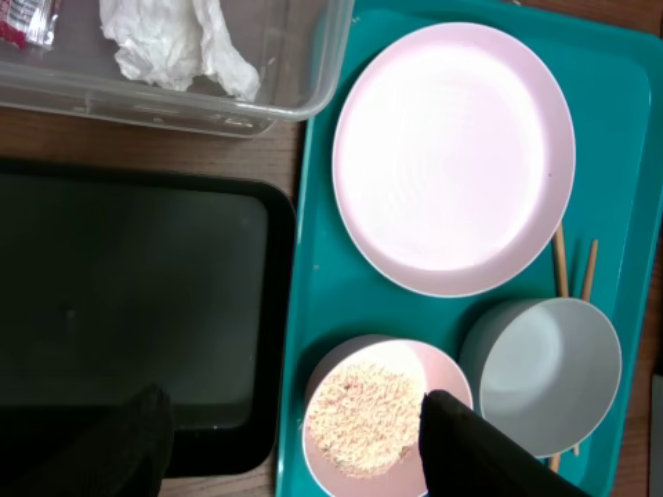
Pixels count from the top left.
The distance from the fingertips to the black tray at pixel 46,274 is twenty-four centimetres.
